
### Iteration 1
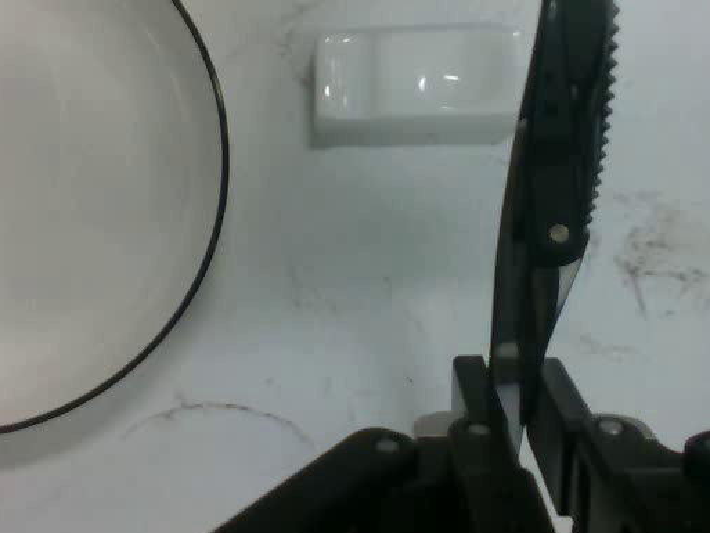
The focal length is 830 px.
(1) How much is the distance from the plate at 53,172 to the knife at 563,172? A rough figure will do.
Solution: 21 centimetres
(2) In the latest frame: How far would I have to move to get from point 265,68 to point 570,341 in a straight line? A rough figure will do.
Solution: 14 centimetres

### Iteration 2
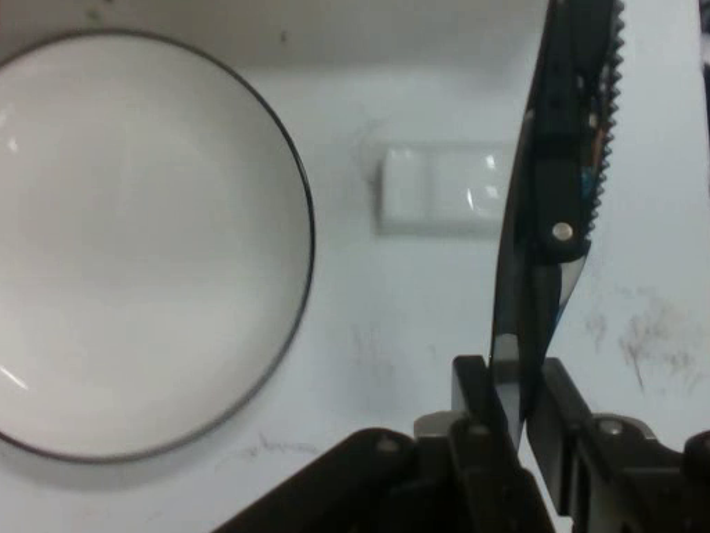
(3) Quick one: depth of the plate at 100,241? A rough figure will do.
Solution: 37 centimetres
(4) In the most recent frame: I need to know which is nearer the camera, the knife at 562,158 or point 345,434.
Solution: the knife at 562,158

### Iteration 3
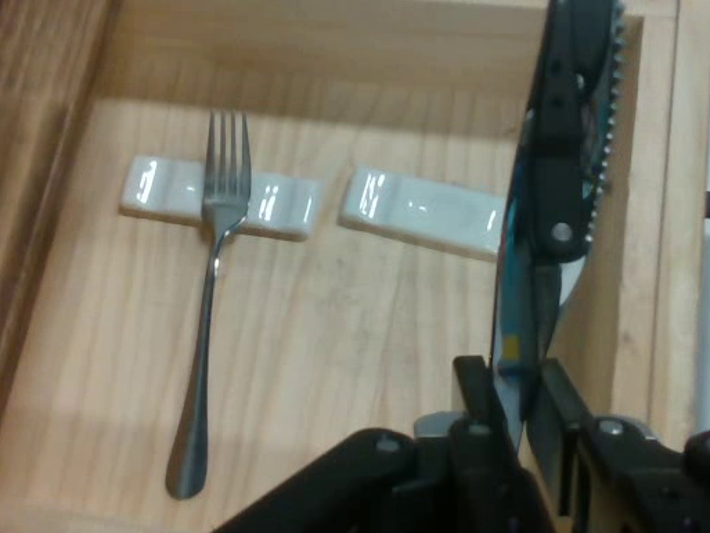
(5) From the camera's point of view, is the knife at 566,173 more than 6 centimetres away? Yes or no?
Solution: yes
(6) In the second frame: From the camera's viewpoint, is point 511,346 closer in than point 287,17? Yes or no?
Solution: yes
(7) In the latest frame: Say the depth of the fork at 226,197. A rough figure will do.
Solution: 47 centimetres
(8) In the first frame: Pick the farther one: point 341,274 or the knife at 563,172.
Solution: point 341,274
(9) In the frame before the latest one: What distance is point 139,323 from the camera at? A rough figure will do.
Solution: 36 centimetres
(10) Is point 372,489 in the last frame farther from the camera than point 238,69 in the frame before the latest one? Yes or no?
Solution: no
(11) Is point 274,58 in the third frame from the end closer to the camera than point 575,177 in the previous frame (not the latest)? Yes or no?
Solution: no
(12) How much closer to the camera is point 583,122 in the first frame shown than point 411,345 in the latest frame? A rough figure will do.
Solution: 31 centimetres
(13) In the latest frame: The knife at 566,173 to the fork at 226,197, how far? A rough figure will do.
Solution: 34 centimetres
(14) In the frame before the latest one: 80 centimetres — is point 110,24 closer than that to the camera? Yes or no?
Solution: yes
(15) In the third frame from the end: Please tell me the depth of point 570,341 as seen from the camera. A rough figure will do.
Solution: 29 centimetres
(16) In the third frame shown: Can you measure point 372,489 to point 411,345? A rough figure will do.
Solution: 33 centimetres
